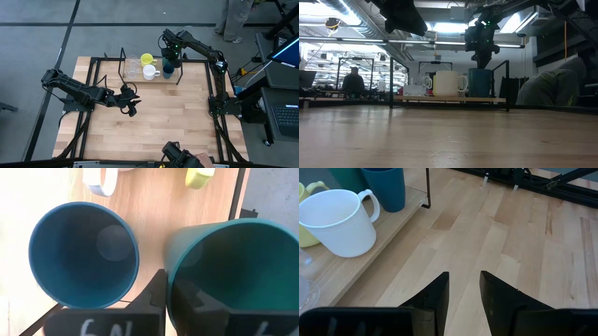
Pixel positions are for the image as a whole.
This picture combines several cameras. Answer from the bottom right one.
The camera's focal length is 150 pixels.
Are the camera and point (452, 208) separated by more than 600 mm?
[A] No
[B] Yes
-> A
Quick sanity check: point (536, 261) more than 300 mm out from the camera?
[A] No
[B] Yes
-> B
Seen from the camera, which is farther off, point (335, 298) or point (438, 274)?
[A] point (335, 298)
[B] point (438, 274)
-> B
What is the depth value of point (366, 230)?
[A] 258 mm
[B] 136 mm
[C] 488 mm
[D] 72 mm
-> A
Depth of point (546, 281) from the viewer?
[A] 76 mm
[B] 330 mm
[C] 36 mm
[D] 158 mm
-> B
What distance is point (345, 268) from the camera at?
[A] 126 mm
[B] 271 mm
-> B
